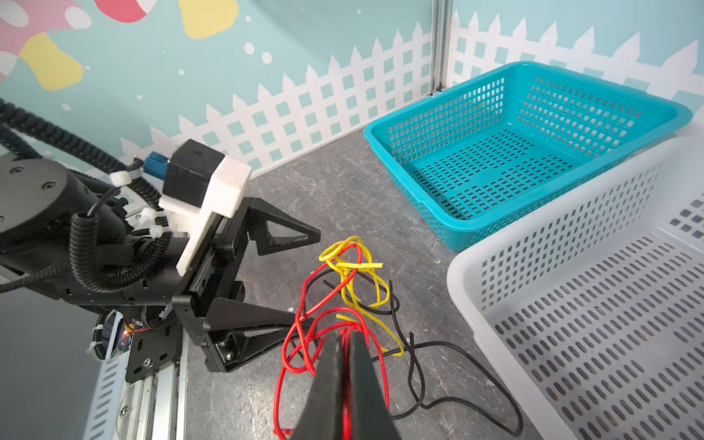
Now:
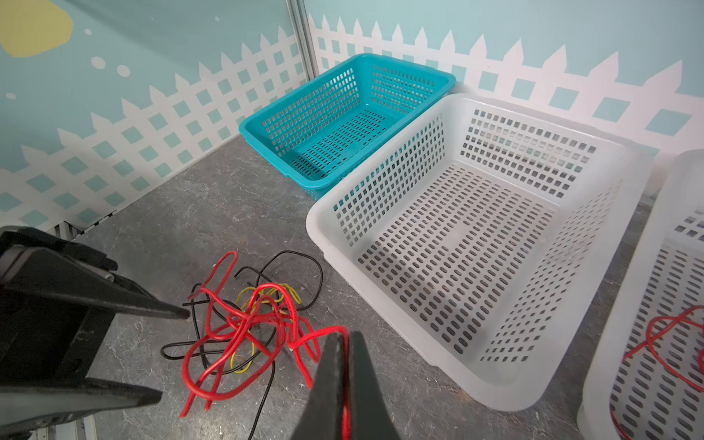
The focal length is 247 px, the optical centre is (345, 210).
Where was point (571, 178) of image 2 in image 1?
out of view
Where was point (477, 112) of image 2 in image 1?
out of view
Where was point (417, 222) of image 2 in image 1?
[585, 306]
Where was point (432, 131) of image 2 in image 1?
[639, 184]
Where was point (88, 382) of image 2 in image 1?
moved
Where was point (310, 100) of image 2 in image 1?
[444, 110]
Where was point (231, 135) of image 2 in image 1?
[341, 132]
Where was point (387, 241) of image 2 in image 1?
[534, 319]
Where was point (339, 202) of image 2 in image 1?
[490, 258]
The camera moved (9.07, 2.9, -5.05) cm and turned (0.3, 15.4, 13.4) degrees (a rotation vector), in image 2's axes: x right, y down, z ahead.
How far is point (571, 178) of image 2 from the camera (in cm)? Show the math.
In image 1: out of view, so can't triangulate
Depth by eye ≈ 34.7 cm
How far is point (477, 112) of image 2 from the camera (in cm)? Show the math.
In image 1: out of view, so can't triangulate
Depth by eye ≈ 40.3 cm
